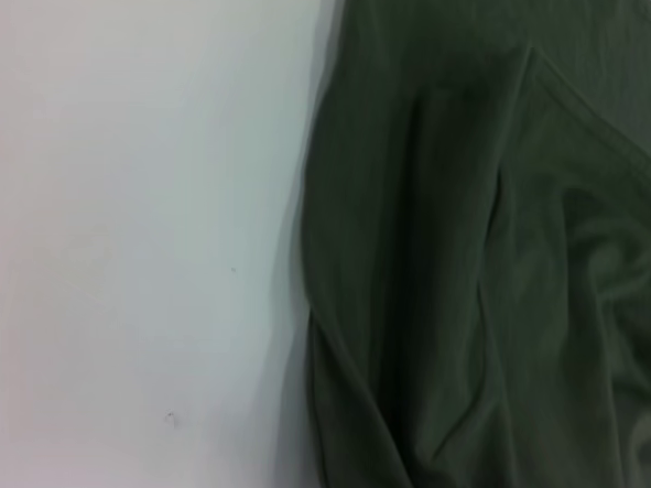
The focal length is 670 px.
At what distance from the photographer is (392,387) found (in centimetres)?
21.9

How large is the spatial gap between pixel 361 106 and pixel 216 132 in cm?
6.0

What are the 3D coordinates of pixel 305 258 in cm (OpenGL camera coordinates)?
(-0.6, -0.5, -21.2)

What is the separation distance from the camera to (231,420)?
7.57 inches

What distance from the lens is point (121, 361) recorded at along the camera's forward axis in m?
0.17

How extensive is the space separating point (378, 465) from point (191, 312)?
0.07 meters

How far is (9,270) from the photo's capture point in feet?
0.53

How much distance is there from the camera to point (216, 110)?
20.7 centimetres

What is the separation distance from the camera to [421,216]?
0.23 metres

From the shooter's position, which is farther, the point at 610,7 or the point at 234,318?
the point at 610,7

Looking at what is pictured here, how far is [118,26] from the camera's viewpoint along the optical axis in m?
0.19

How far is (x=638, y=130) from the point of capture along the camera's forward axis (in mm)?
388

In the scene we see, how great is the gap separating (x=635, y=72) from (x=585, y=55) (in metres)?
0.06

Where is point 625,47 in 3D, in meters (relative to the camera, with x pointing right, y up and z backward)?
(0.173, 0.113, -0.396)

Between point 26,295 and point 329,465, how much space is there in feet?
0.33

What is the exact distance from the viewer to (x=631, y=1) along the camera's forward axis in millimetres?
413

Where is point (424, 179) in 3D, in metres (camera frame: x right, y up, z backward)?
(0.035, 0.023, -0.238)

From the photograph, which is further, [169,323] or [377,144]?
[377,144]

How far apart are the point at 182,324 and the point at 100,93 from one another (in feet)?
0.22

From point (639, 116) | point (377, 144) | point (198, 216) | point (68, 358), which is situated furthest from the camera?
point (639, 116)

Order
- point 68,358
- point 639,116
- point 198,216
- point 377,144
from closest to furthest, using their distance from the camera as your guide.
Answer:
1. point 68,358
2. point 198,216
3. point 377,144
4. point 639,116

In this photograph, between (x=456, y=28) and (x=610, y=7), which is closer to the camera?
(x=456, y=28)

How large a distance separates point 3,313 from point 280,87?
4.51 inches
